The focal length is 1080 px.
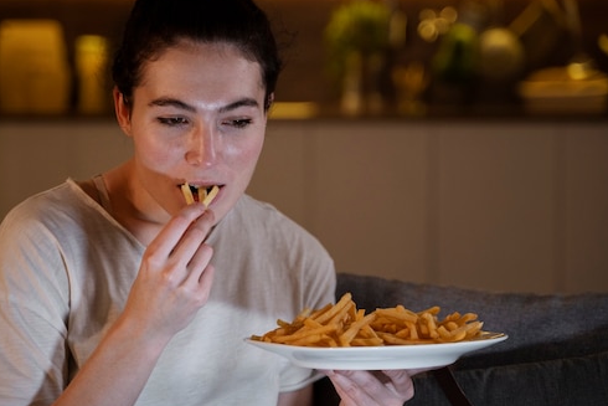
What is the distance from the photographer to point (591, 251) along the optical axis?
4871mm

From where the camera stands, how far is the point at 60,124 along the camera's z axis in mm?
5083

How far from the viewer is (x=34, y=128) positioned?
5.11m

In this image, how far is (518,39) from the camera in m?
5.38

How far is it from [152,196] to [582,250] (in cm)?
357

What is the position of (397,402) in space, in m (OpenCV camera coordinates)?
(0.13, 0.28, 1.51)

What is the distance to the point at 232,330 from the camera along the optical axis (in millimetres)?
1709

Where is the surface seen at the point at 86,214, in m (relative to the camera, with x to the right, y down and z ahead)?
(-0.33, 0.02, 1.63)

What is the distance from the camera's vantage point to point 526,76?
5353mm

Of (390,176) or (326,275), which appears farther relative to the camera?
(390,176)

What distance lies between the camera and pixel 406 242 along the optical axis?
4.95 meters

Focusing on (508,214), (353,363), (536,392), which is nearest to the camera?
(353,363)

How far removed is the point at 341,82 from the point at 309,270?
140 inches

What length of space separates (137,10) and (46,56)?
381 cm

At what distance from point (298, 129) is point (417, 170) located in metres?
0.57

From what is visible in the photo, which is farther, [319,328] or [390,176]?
[390,176]

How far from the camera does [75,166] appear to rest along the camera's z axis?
508 cm

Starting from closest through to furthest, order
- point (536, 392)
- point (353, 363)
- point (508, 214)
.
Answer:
point (353, 363) → point (536, 392) → point (508, 214)

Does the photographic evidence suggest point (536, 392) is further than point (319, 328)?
Yes

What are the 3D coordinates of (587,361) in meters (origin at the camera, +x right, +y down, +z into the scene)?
(0.46, 0.26, 1.76)

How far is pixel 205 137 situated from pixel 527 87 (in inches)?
150

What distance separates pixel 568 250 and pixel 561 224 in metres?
0.12

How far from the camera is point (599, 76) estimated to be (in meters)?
5.13
